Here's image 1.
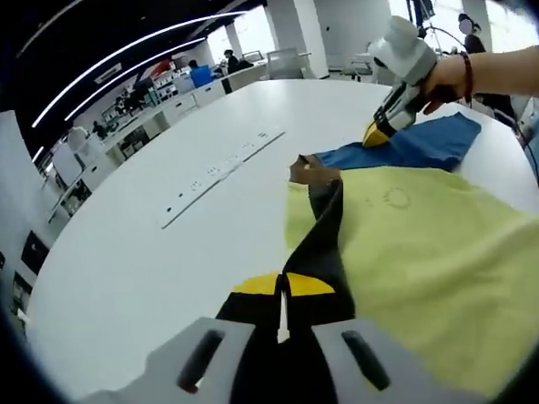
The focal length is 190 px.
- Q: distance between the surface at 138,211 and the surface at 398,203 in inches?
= 17.0
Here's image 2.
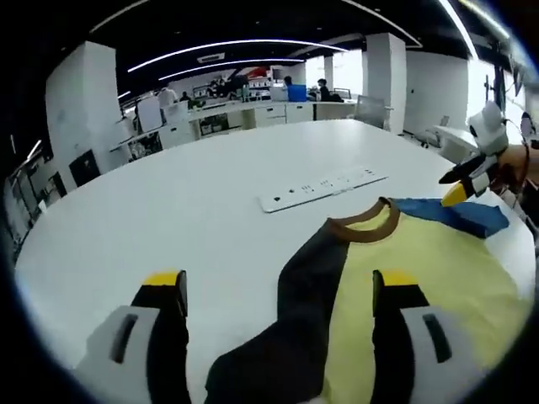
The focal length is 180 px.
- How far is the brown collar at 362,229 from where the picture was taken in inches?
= 9.1
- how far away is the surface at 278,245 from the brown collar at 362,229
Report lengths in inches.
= 4.8
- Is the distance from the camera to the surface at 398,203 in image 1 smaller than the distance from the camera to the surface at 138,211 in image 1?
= yes
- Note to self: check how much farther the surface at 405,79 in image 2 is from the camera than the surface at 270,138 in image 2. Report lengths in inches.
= 82.8
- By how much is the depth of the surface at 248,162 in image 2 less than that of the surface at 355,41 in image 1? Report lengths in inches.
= 97.6
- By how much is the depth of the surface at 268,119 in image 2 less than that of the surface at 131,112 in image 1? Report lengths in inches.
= 64.9
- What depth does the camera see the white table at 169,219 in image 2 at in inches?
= 11.1
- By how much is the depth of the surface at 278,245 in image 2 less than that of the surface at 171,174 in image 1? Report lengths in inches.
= 6.0
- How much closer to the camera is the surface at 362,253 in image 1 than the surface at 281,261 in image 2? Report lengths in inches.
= 2.1
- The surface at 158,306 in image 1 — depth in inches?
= 6.8
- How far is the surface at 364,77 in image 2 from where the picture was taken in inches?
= 149.8
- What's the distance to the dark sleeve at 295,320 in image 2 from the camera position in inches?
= 5.1
